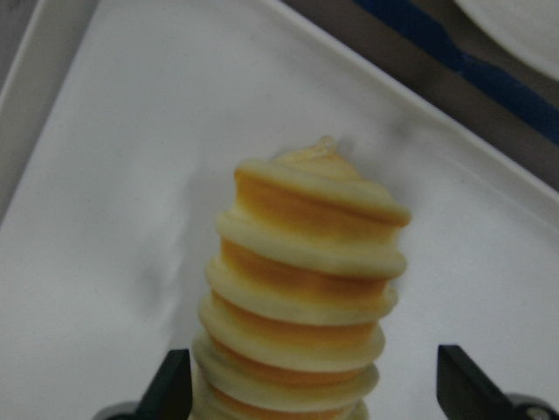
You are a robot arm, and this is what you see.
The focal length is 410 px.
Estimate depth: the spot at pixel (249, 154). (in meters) Approximately 0.149m.
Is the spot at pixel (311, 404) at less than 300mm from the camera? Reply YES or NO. YES.
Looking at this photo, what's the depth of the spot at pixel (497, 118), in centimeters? Roughly 14.7cm.
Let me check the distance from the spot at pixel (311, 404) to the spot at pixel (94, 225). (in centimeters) roughly 10.3cm
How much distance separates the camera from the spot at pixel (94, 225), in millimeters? It's roughly 156mm from the lens.
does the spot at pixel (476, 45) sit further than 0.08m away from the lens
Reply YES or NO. YES.
